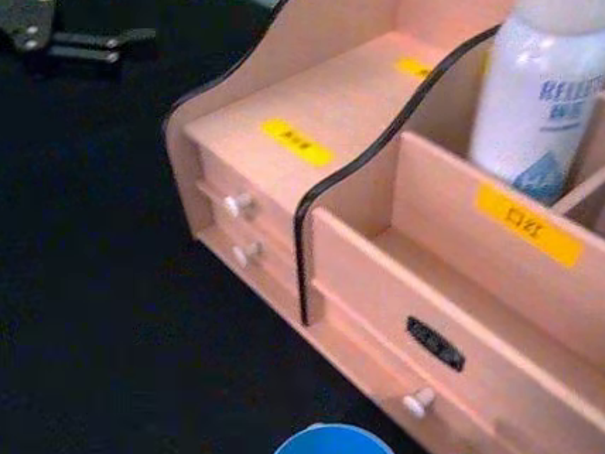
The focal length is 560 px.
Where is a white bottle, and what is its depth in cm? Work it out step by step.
Pixel: (547, 86)
Edge pixels: (494, 46), (602, 87)
Span in pixels = sqrt((602 - 494)**2 + (87 - 46)**2) = 116 px
True span ~ 4.3 cm
Depth = focal length * true span / span in pixels = 560 * 4.3 / 116 = 20.8 cm
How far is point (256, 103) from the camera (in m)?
0.321
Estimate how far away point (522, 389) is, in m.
0.200
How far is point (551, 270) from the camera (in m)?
0.233
